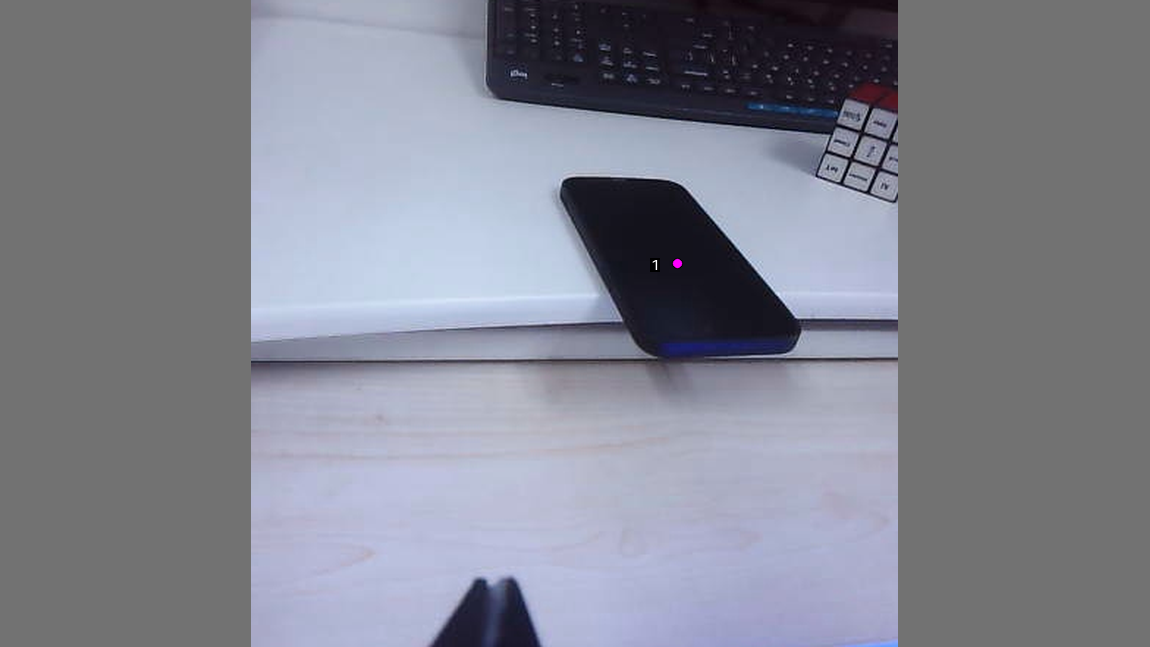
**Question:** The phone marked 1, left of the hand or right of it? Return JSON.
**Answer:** {"result": "right"}

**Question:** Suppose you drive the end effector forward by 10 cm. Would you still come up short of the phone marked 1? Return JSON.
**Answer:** {"result": true}

